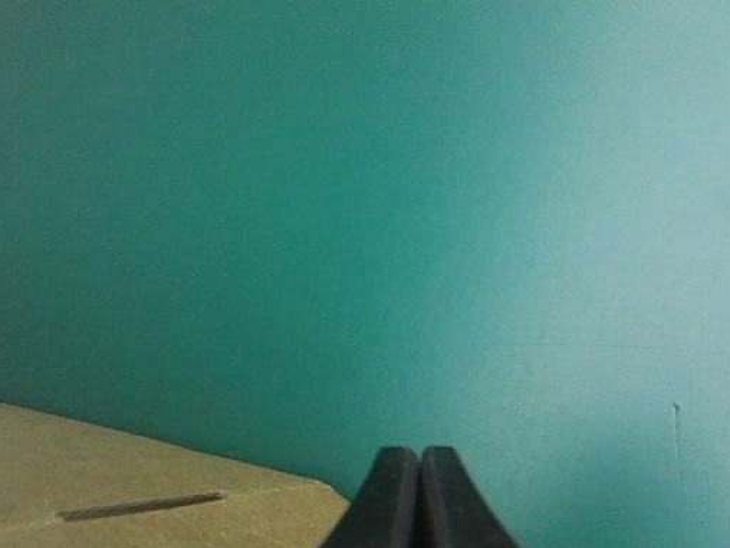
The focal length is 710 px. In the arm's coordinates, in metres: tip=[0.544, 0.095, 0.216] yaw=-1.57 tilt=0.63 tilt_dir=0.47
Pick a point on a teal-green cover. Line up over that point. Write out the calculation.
Teal-green cover: pixel (549, 238)
Going straight down, the gripper lands at: (531, 476)
Offset right in the picture ≈ 0.007 m
Offset up in the picture ≈ 0.087 m
Picture right, in the arm's axes = (cos(yaw), sin(yaw)) = (cos(-1.57), sin(-1.57)) = (0.001, -1.000)
Picture up, in the arm's axes = (-sin(yaw), cos(yaw)) = (1.000, 0.001)
Move = offset right * picture right + offset up * picture up = 0.007 * (0.001, -1.000) + 0.087 * (1.000, 0.001) = (0.087, -0.007) m
Goal = tip + move = (0.544, 0.095) + (0.087, -0.007) = (0.631, 0.088) m
Length of the move = sqrt(0.087^2 + (-0.007)^2) = 0.087 m
Lined up before moving (within 0.02 m)? 0.087 >= 0.02, so no
